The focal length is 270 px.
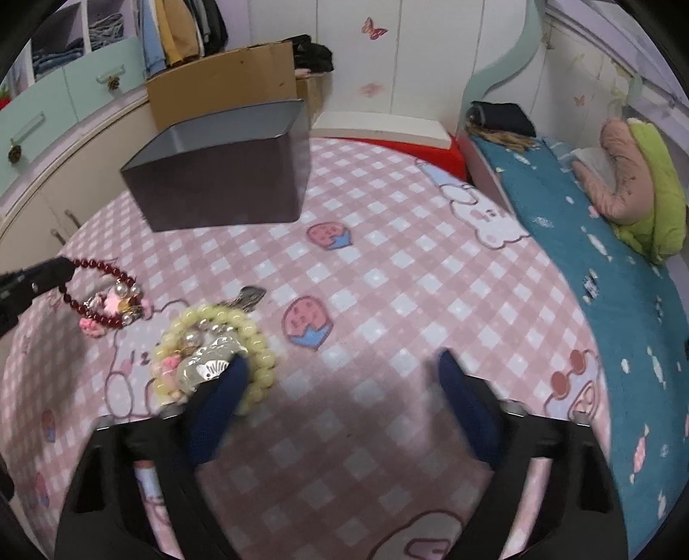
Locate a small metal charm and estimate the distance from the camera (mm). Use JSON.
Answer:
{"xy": [247, 295], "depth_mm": 152}

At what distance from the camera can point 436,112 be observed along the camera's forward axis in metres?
1.147

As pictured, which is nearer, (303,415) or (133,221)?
(303,415)

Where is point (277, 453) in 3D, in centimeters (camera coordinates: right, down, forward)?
(-2.8, 7.5, 10.1)

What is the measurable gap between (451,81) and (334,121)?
666 millimetres

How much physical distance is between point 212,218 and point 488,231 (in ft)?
0.707

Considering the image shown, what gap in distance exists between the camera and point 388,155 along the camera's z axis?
0.823 feet

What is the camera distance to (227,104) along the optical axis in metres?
0.609

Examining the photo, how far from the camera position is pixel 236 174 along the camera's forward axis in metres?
0.153

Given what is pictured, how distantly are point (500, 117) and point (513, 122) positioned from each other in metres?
0.070

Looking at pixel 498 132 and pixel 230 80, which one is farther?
pixel 498 132

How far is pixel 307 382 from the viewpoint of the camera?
0.401 ft

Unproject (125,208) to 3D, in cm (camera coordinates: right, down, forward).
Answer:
(-24.7, -9.1, 22.4)

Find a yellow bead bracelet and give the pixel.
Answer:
(254, 340)

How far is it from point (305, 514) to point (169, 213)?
221mm

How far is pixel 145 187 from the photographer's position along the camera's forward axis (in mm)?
153

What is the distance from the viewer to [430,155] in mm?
1035

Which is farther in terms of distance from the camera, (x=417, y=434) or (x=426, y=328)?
(x=426, y=328)

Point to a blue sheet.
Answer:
(603, 258)

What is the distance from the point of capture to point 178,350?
0.122 meters

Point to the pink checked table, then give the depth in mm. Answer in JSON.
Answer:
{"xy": [387, 301], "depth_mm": 148}
